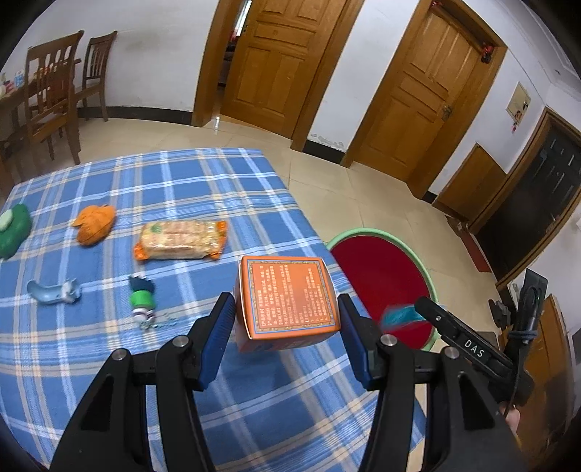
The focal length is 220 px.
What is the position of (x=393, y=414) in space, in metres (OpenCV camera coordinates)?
(0.028, 0.045, 0.040)

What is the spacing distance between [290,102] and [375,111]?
2.379ft

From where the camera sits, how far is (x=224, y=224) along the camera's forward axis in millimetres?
254

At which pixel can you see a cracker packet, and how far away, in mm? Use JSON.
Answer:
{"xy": [180, 240], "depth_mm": 212}

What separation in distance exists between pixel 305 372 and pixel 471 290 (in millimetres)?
1853

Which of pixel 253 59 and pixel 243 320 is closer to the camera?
pixel 243 320

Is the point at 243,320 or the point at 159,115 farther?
the point at 159,115

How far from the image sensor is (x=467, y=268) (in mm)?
1496

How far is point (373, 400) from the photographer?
0.560ft

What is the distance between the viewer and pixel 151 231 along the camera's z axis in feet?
0.670

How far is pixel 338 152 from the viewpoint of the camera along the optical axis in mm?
1753

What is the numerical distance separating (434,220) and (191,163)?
2177 mm

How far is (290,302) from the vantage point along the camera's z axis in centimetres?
10.2

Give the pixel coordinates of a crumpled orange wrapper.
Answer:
(93, 224)

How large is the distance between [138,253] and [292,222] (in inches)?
7.91

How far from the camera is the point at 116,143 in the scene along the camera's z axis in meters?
1.192

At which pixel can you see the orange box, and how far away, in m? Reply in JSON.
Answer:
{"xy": [289, 294], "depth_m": 0.105}

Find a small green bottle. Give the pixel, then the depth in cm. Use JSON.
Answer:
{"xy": [142, 300], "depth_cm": 16.0}

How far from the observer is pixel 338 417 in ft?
0.506

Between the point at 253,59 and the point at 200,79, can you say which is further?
the point at 253,59

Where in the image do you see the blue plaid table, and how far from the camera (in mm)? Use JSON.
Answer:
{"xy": [182, 174], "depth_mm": 312}

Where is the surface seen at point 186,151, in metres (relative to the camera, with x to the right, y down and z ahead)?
(-0.184, -0.160, 0.353)
